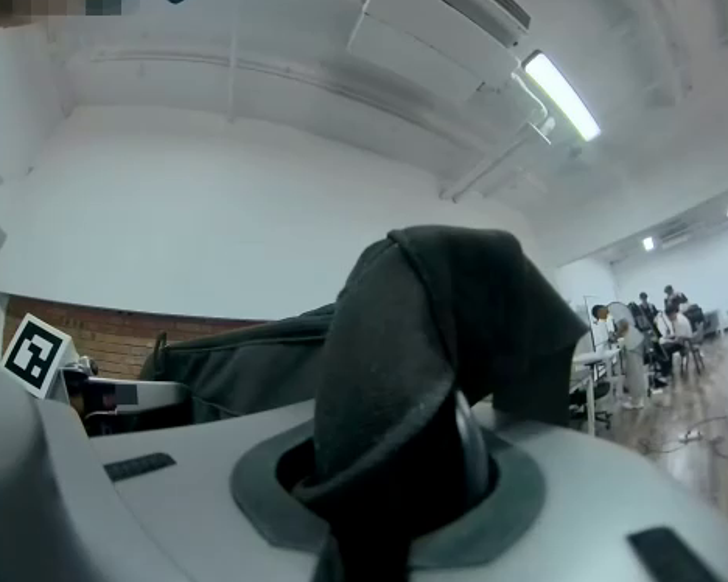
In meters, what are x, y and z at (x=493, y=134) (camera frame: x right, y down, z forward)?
(1.317, -1.632, 1.923)

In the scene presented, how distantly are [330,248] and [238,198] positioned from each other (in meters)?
0.719

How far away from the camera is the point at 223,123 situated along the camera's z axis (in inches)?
59.55

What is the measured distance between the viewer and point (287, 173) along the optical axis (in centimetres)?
163.5

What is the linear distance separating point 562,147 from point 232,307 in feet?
10.173

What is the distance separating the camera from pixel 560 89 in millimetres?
986

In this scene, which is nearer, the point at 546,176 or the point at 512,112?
the point at 512,112

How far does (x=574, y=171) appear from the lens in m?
2.109

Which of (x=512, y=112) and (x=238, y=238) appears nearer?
(x=238, y=238)

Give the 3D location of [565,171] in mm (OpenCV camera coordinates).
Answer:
(2531, -1517, 2140)

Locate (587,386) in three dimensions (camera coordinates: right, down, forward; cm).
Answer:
(204.9, 93.6, 155.1)

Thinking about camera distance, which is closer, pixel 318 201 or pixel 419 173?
pixel 318 201

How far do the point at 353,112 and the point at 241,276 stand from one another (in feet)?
5.052

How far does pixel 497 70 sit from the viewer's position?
3.112ft

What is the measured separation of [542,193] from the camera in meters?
2.555

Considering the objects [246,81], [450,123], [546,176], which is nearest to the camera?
[246,81]

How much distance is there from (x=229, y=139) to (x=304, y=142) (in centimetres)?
60.2

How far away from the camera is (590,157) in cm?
182.3

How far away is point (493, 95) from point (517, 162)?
803 millimetres

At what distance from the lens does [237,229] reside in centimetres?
140.4

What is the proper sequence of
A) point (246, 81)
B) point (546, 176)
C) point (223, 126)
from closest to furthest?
point (246, 81) < point (223, 126) < point (546, 176)

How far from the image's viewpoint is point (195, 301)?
121.5 cm

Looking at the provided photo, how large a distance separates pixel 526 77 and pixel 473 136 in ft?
3.357
